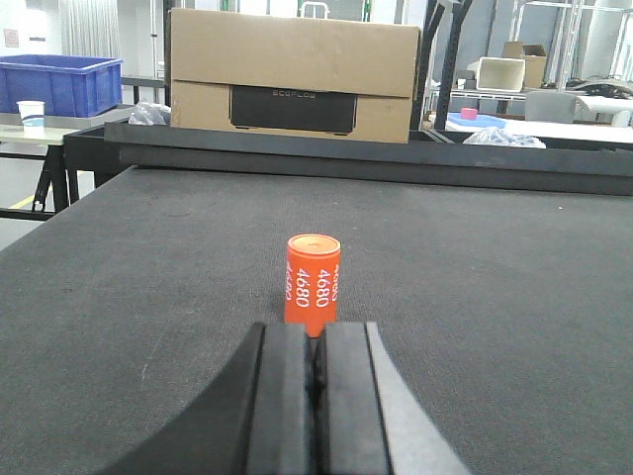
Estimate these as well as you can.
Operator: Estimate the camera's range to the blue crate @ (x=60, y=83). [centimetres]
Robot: 141.2
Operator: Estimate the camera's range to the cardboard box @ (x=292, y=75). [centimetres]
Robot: 90.3
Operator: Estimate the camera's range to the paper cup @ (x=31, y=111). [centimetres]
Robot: 134.1
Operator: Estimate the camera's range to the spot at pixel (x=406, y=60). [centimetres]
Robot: 90.7
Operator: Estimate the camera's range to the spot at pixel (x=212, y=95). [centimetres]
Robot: 90.9
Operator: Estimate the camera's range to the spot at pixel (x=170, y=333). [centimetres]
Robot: 41.6
